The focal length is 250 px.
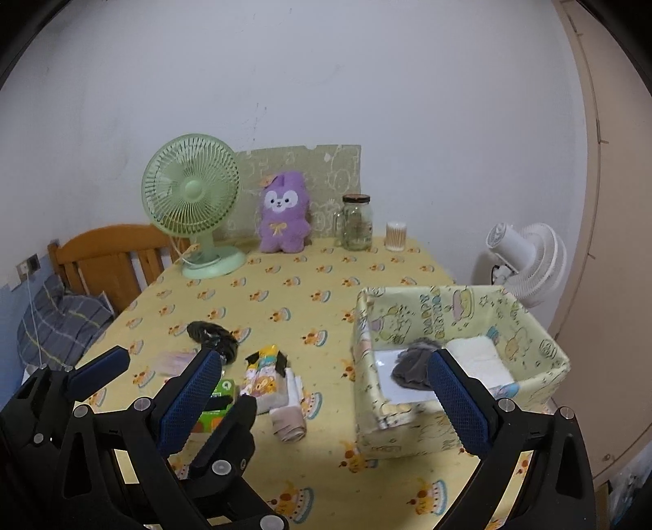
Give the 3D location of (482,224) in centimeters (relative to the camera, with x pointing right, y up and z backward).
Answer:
(54.1, 18.9, -72.2)

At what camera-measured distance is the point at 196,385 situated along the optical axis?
8.4 cm

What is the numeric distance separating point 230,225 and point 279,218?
0.211 meters

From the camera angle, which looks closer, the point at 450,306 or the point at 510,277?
the point at 450,306

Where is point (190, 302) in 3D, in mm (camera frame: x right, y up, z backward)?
(-263, -44, -445)

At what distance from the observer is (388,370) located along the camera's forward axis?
27.3 centimetres

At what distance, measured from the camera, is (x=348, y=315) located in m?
0.399

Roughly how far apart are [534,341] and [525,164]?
0.811 meters

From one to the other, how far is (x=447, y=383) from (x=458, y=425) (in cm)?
2.0

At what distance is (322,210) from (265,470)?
65.8 cm

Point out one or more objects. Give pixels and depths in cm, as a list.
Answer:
- patterned fabric box (407, 433): 14.8 cm
- white folded towel (476, 359): 23.4 cm
- white fan (525, 261): 56.7 cm
- grey cloth (415, 359): 24.7 cm

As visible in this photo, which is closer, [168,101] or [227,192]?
[227,192]

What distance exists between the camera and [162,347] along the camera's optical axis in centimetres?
32.4

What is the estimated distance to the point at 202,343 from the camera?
0.307 metres

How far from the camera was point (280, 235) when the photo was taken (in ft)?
2.056

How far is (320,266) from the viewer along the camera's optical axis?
0.569 meters

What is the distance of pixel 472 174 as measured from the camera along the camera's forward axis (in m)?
0.649

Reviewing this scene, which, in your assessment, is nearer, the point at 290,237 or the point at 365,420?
the point at 365,420
